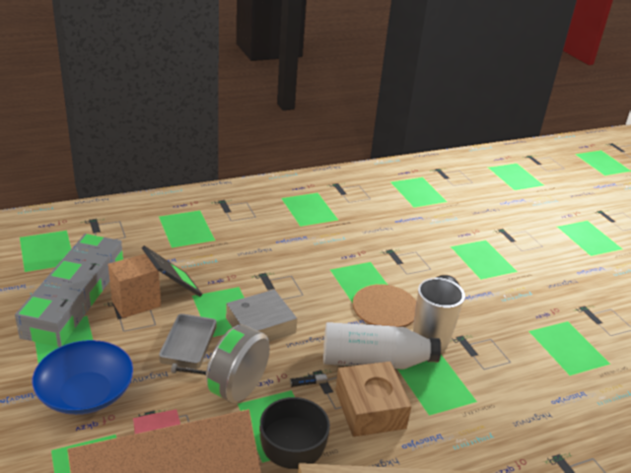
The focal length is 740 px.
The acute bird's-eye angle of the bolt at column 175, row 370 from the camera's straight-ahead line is 86 degrees.
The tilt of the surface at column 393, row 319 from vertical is 90 degrees.
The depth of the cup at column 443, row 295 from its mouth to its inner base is 7.6 cm.
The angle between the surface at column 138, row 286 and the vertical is 0 degrees.
